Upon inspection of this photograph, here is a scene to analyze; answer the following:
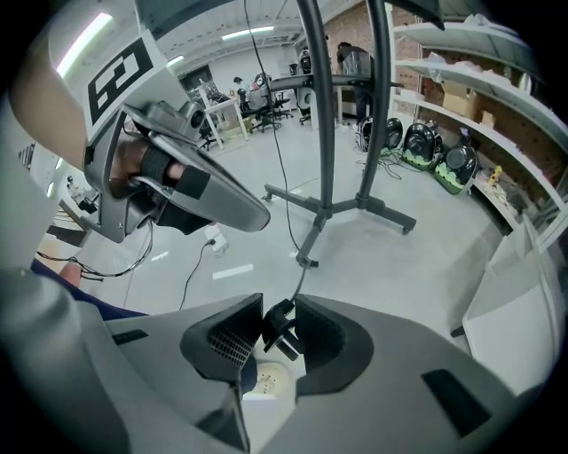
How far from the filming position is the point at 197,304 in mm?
556

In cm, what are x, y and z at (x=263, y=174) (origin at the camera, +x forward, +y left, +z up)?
(120.9, 16.1, 49.5)

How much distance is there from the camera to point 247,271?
62.6 centimetres

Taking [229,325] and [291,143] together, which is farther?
[291,143]

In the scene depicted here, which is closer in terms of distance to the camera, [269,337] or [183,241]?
[269,337]

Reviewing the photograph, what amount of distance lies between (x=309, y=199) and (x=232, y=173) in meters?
1.07

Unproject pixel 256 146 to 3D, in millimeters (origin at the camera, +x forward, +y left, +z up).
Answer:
(1820, 362, 1197)

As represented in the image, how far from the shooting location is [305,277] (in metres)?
0.56

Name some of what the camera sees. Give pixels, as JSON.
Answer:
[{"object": "cable", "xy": [280, 326]}]

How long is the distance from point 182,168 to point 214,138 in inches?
138.78

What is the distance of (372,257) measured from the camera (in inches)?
21.34

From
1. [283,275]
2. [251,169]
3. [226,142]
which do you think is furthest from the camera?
[226,142]

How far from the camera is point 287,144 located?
1620mm

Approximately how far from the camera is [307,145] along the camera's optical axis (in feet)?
4.84

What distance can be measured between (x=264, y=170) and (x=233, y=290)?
1.08 metres

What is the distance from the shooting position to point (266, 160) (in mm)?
1390

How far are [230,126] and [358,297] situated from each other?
11.989 feet

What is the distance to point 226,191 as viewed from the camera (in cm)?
8.4
